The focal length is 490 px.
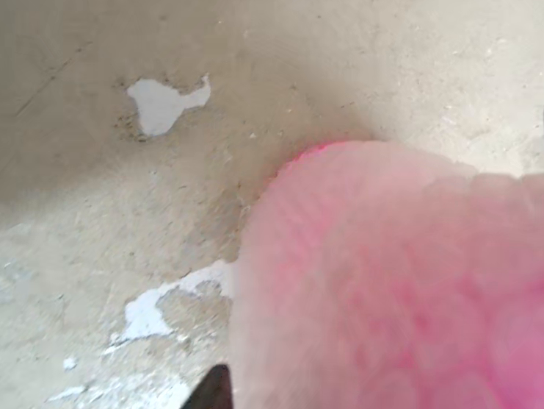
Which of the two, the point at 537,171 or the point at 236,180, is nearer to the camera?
the point at 236,180

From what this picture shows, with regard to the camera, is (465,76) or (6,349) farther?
(465,76)

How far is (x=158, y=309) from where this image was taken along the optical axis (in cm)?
20.4

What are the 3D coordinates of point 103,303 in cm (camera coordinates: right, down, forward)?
(-5.7, 3.1, 20.0)

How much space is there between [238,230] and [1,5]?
0.372 feet

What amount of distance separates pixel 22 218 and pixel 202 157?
6.2cm

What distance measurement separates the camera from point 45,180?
193mm

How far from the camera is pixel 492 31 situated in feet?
0.765

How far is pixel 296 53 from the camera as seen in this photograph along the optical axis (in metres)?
0.210

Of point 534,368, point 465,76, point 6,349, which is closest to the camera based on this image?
point 534,368

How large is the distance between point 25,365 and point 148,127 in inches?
3.31

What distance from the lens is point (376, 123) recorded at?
220 millimetres

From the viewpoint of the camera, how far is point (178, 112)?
201 mm

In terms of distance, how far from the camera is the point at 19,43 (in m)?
0.188

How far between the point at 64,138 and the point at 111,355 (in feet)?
0.244

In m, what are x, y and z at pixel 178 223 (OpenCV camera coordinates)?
(-0.034, 0.005, 0.204)

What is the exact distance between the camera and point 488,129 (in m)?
0.235
